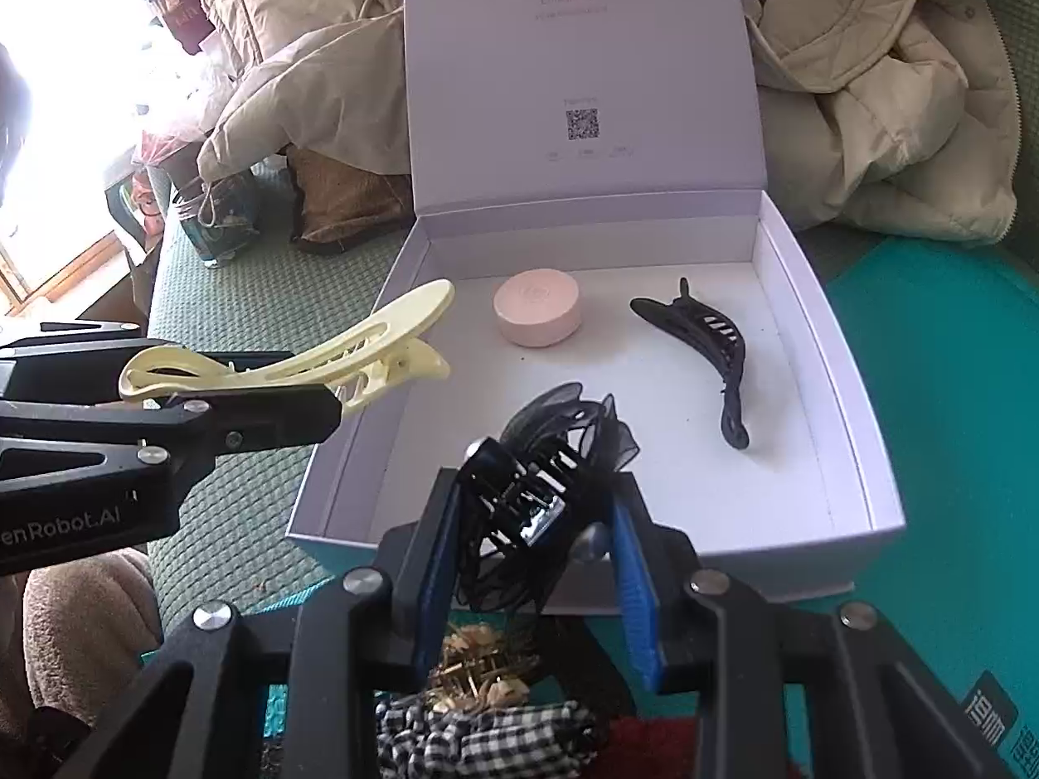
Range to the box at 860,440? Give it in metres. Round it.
The camera is 0.17m from the box at 860,440.
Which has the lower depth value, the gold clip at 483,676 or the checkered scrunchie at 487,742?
It looks like the checkered scrunchie is nearer.
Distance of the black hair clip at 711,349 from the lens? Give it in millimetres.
Estimated at 255mm.
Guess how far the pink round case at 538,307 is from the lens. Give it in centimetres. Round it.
Looks like 29cm.
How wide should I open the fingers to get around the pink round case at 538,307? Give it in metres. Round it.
0.05m wide.
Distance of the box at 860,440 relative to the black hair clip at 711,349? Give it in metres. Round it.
Estimated: 0.10m.
